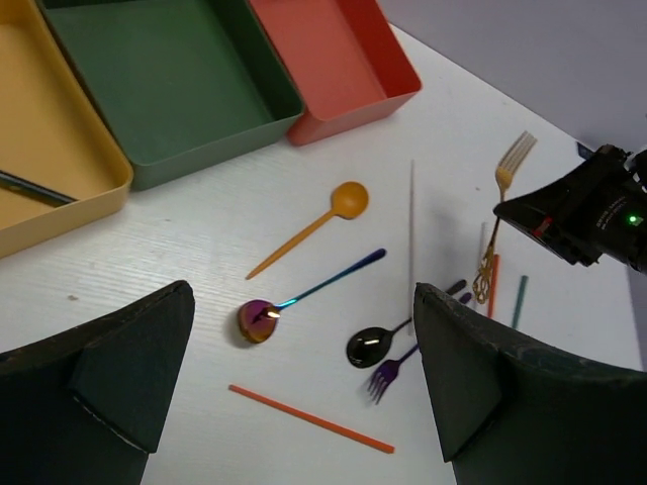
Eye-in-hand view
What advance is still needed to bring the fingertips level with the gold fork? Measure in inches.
About 11.4 in along the axis.
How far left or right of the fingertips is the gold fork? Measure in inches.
Best guess: 9.3 in right.
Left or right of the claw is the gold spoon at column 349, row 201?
Pretty sure it's right.
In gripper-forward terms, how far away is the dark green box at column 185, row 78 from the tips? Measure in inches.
12.4 in forward.
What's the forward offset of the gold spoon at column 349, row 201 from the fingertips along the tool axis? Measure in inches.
9.9 in or so.
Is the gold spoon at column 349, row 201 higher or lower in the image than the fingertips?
The gold spoon at column 349, row 201 is higher in the image.
